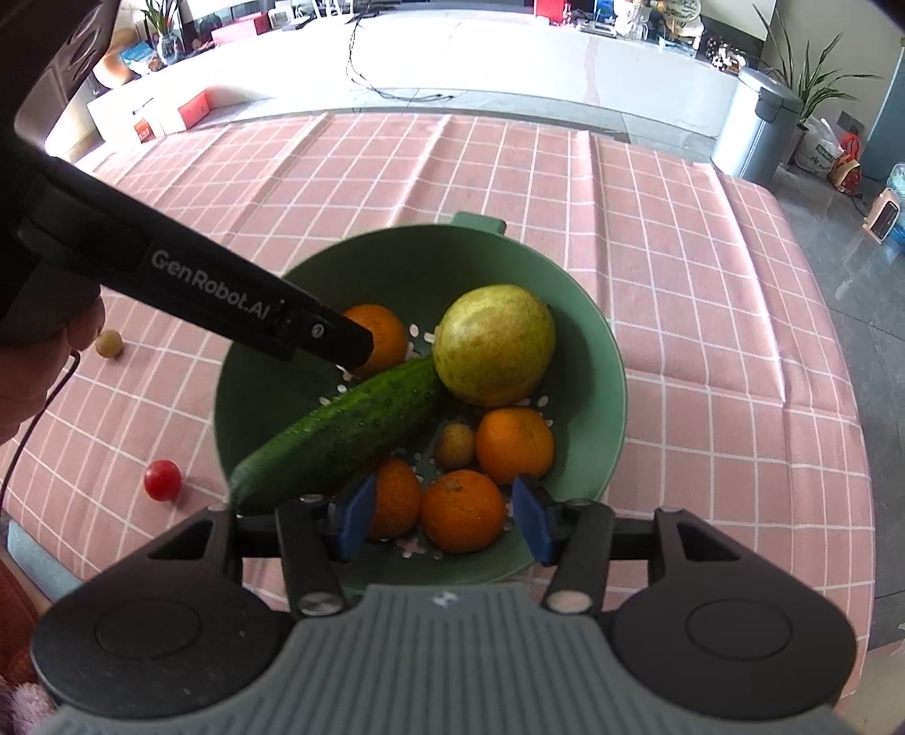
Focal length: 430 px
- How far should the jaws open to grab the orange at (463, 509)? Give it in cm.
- Roughly 4.2 centimetres.
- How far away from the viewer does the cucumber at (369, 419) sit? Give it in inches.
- It's 7.4 inches away.
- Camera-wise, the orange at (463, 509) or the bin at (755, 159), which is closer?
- I'd say the orange.
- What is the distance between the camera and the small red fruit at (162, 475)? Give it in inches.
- Roughly 8.8 inches.
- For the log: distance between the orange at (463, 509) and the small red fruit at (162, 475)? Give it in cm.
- Roughly 19.3 centimetres.
